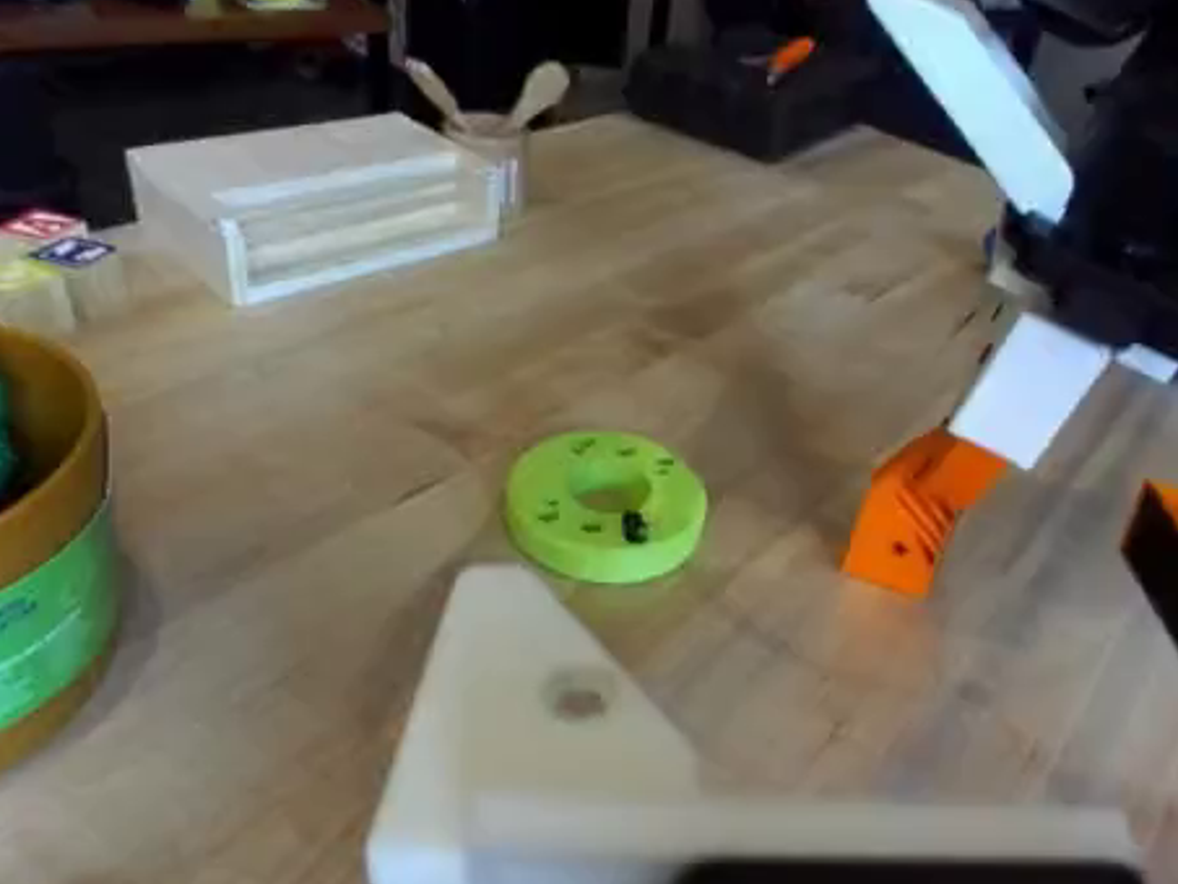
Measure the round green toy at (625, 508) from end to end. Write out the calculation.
True size ≈ 8.5 cm
Opposite edges: (509, 498), (706, 516)
Size in pixels = √((706 - 509)² + (516 - 498)²) = 198 px
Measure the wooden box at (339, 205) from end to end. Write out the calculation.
True size ≈ 20.9 cm
Opposite edges: (148, 232), (501, 184)
Size in pixels = √((501 - 148)² + (232 - 184)²) = 356 px
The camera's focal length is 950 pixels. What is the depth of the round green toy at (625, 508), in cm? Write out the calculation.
Distance from the camera = focal length · true size / size in pixels = 950 · 8.5 / 198 = 40.8 cm
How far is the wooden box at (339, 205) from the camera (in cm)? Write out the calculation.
Distance from the camera = focal length · true size / size in pixels = 950 · 20.9 / 356 = 55.8 cm
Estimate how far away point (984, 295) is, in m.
0.701
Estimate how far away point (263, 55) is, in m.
3.074
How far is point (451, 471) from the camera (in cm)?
44.0
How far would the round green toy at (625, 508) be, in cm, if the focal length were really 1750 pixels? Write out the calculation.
Distance from the camera = focal length · true size / size in pixels = 1750 · 8.5 / 198 = 75.1 cm
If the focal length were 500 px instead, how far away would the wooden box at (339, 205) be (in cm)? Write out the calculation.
Distance from the camera = focal length · true size / size in pixels = 500 · 20.9 / 356 = 29.4 cm
